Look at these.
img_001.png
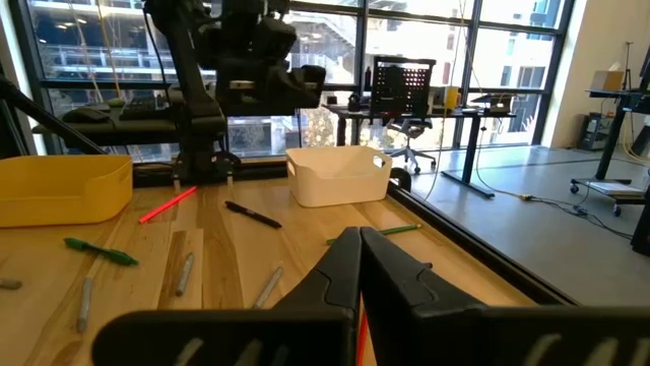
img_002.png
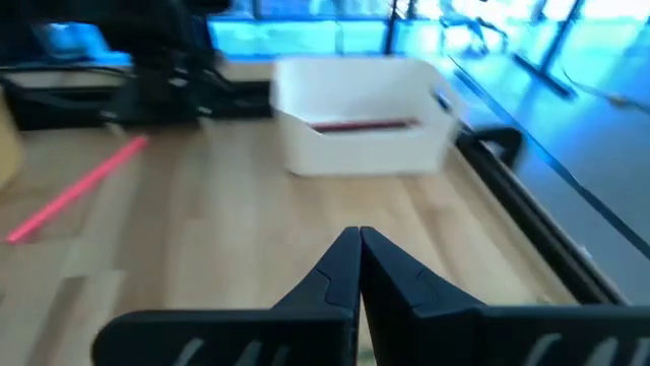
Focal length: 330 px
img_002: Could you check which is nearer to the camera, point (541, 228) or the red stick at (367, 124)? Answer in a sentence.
Out of point (541, 228) and the red stick at (367, 124), closest to the camera is point (541, 228).
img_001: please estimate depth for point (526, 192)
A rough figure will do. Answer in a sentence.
By my estimate, point (526, 192) is 10 ft from the camera.
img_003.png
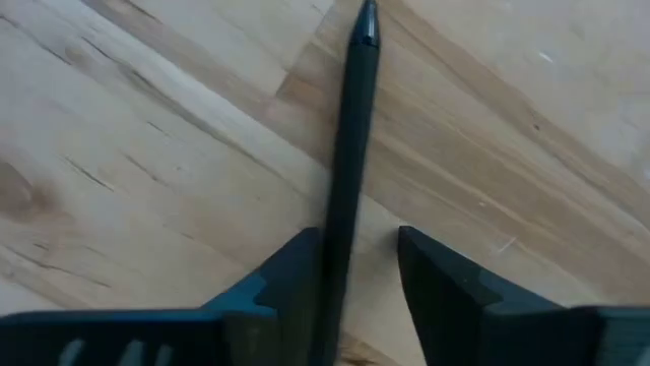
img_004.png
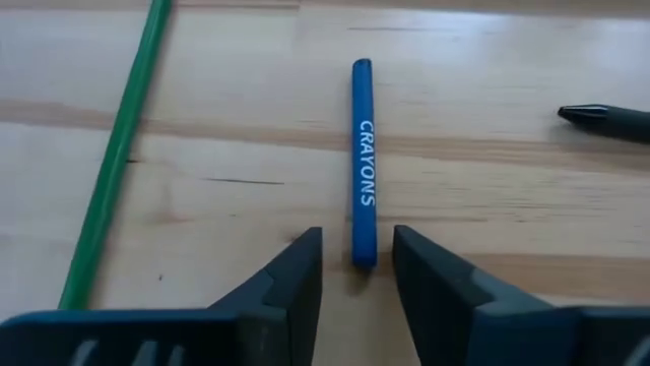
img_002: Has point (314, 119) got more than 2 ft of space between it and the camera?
No.
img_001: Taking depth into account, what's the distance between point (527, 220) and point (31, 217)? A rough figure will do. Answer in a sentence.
The estimated distance from point (31, 217) to point (527, 220) is 9 ft.
